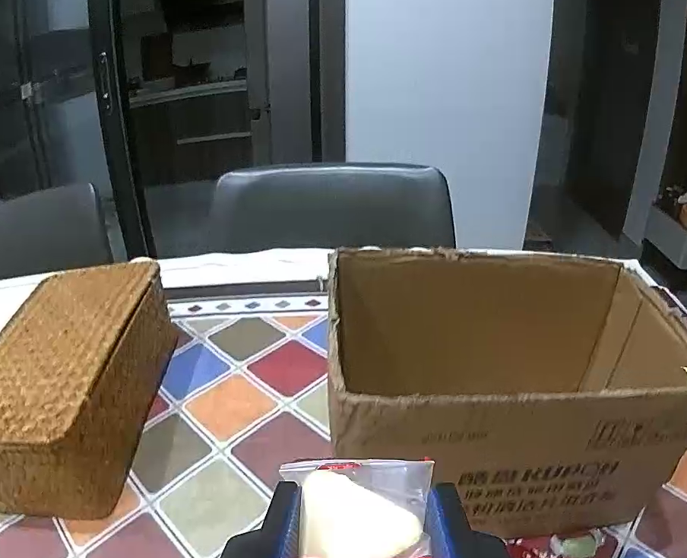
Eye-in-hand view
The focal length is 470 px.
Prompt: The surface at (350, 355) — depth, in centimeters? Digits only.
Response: 36.2

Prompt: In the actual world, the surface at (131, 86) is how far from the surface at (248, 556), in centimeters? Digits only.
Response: 390.1

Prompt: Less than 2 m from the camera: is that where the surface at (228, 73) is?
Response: No

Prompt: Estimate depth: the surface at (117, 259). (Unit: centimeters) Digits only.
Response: 163.6

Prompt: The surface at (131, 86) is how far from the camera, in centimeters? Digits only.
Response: 321.5

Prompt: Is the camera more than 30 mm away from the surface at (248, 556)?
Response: Yes

